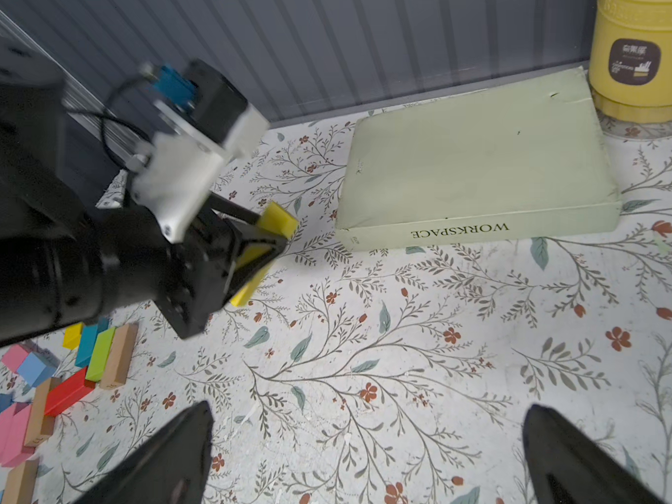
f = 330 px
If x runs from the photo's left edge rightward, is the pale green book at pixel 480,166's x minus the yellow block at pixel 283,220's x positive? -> yes
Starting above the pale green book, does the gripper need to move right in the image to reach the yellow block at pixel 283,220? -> no
